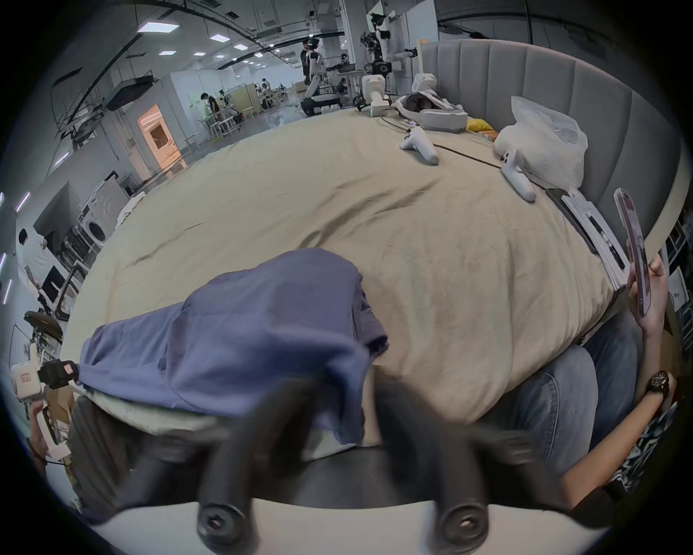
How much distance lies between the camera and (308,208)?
296mm

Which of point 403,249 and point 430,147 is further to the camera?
point 430,147

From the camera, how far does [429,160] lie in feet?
1.101

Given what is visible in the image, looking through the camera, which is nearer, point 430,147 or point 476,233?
point 476,233

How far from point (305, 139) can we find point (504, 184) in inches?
21.78

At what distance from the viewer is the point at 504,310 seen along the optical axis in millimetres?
162

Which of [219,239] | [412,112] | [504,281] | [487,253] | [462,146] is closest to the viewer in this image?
[504,281]

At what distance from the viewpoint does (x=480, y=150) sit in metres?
0.372

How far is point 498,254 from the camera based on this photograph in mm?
200

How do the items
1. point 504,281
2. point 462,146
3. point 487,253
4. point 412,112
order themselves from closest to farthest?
1. point 504,281
2. point 487,253
3. point 462,146
4. point 412,112

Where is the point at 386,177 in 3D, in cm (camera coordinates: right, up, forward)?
(6.8, 17.0, 32.0)

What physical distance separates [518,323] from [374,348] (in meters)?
0.146

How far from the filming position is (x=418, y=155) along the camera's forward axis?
1.193 feet

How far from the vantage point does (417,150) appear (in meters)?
0.369

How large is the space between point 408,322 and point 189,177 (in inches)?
36.47

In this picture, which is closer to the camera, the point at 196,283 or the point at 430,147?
the point at 196,283

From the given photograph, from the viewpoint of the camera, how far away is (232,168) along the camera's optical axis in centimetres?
50.3

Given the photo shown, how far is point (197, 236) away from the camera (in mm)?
313

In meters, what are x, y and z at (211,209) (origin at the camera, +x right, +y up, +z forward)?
(-0.291, 0.146, 0.364)

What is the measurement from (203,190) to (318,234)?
45.3cm

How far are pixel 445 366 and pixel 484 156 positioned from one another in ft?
1.542

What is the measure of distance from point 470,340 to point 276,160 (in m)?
0.551

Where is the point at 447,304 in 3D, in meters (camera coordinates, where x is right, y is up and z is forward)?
(0.095, -0.025, 0.178)
